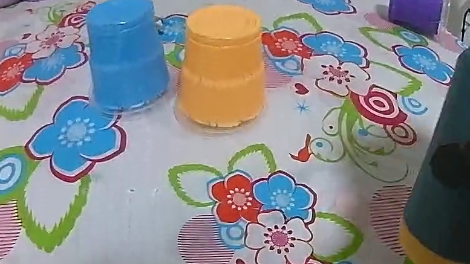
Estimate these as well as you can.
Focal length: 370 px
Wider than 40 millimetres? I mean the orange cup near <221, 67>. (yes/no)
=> yes
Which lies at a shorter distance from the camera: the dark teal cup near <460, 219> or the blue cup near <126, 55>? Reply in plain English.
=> Between the dark teal cup near <460, 219> and the blue cup near <126, 55>, the one more in the foreground is the dark teal cup.
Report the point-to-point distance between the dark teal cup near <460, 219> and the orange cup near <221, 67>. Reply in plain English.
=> Going straight from the dark teal cup near <460, 219> to the orange cup near <221, 67> covers 175 millimetres.
